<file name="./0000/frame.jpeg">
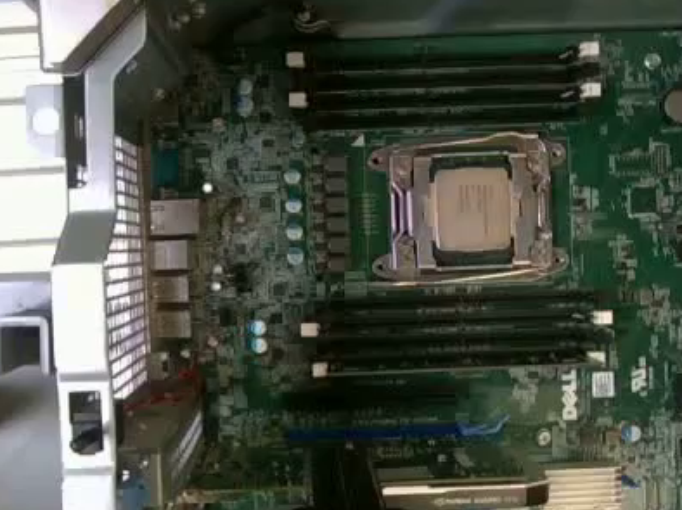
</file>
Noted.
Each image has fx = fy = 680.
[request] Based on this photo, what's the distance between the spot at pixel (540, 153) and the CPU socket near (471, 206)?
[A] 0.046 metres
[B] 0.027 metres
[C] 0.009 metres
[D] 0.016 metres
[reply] A
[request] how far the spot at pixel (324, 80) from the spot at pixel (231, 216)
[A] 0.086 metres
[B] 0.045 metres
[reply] A
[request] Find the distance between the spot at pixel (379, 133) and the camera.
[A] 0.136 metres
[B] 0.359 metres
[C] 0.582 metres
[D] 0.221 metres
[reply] B
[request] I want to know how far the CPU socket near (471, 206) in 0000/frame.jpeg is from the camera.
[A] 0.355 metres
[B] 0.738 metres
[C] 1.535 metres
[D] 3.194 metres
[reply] A
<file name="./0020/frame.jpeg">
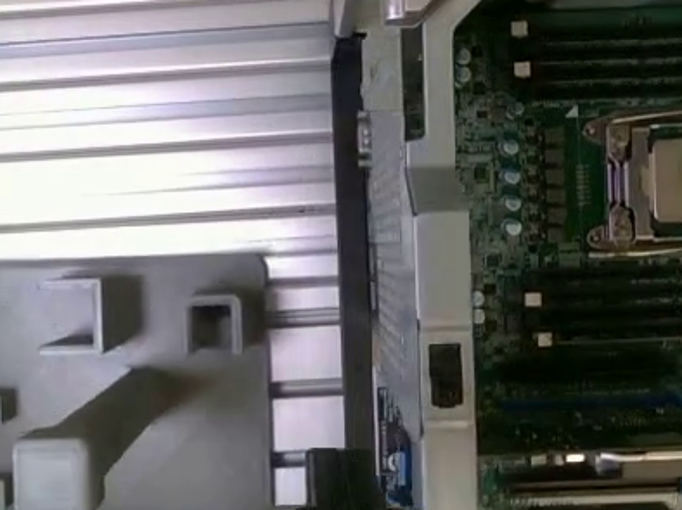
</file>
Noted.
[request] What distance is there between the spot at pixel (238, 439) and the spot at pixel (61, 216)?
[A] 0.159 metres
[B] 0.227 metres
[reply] A
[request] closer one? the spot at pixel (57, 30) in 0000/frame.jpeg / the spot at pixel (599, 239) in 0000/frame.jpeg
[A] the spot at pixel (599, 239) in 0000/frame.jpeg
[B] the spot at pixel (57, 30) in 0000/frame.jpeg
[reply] B
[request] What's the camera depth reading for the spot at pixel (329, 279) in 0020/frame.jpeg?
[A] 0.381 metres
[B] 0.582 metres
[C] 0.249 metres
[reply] A
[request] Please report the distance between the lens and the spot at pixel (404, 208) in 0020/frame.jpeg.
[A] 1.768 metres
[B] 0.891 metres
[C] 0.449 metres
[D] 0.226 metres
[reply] D
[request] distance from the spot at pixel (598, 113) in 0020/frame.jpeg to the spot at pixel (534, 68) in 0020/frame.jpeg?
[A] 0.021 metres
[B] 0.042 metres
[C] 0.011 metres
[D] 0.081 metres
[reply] B
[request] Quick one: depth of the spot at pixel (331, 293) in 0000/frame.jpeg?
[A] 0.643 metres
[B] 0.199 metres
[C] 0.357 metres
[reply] C
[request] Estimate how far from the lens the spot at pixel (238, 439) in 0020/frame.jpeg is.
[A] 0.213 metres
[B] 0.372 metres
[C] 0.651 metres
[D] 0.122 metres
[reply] B
